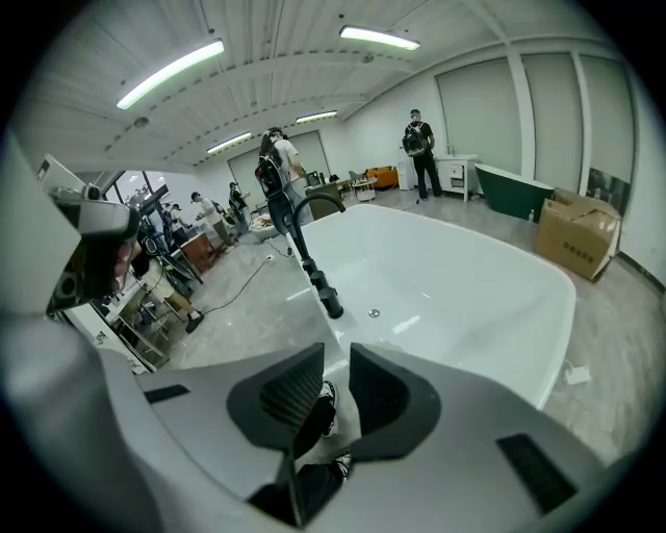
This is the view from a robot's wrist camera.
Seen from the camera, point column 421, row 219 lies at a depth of 0.81 meters.
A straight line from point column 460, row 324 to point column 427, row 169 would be 3.02 meters long.
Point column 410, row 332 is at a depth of 0.76 meters.
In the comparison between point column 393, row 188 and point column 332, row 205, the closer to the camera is point column 332, row 205.
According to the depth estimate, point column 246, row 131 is 3.10 meters from the camera.
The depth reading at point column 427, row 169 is 2.47 meters.
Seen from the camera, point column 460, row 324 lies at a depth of 0.68 meters.
